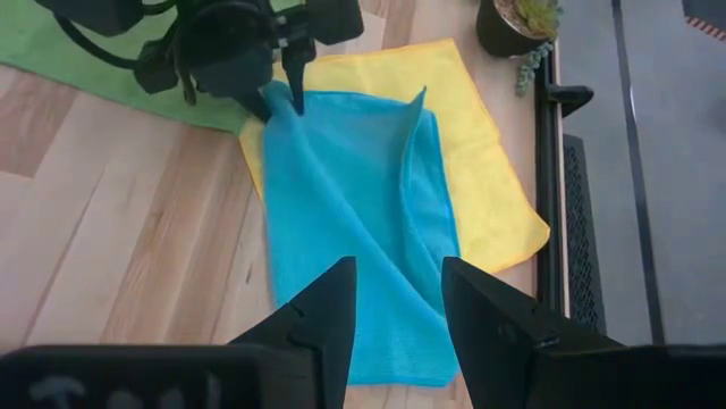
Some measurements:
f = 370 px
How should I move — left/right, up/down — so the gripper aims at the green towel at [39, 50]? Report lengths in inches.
left: 11.6 and up: 2.8
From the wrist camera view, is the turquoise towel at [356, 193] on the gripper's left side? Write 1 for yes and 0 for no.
1
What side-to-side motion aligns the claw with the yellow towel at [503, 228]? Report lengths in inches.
right: 5.8
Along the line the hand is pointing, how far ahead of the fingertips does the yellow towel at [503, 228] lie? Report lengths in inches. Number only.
11.5
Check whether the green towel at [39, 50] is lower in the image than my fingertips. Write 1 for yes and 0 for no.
0
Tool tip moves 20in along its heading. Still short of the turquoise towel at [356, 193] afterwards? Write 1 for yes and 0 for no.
0
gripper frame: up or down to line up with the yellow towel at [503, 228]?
down
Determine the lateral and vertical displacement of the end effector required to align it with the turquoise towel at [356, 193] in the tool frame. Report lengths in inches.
left: 0.8 and down: 2.4
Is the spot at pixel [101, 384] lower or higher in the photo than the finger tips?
lower
